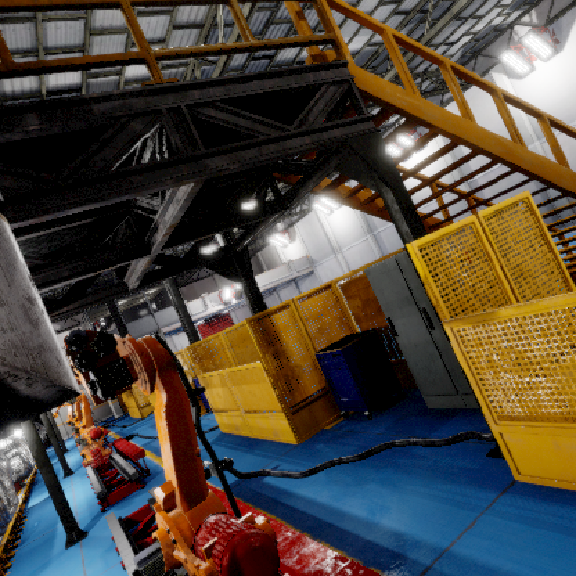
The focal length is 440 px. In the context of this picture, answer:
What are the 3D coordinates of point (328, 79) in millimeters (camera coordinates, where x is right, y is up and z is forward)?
(387, 2015, 4300)

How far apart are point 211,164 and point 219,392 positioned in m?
7.25

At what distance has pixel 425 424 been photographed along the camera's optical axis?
590 centimetres

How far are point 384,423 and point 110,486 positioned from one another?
6725mm

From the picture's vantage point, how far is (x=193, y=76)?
1226cm

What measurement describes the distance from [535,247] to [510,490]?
250 cm

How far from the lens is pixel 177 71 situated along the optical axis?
39.4 ft

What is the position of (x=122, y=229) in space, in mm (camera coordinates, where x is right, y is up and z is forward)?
(-2212, 785, 5837)

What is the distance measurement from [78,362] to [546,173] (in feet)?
20.0

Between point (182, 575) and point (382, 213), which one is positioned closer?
point (182, 575)

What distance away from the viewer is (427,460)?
4.93 metres

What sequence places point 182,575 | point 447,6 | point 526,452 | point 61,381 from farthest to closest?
point 447,6
point 526,452
point 182,575
point 61,381

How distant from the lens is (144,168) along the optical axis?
3.25 metres

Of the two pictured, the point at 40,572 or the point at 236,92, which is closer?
the point at 236,92

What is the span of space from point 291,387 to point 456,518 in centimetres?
417

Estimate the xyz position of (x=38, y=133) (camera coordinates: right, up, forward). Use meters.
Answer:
(-1.73, 1.07, 3.02)

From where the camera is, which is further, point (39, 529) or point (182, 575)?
point (39, 529)

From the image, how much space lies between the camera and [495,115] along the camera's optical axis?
21.2 m

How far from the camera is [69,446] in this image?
23540 mm

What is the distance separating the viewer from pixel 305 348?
7833 mm

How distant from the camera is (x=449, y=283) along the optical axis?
162 inches

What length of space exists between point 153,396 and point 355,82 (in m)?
14.9

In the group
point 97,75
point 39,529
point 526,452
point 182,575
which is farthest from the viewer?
point 97,75
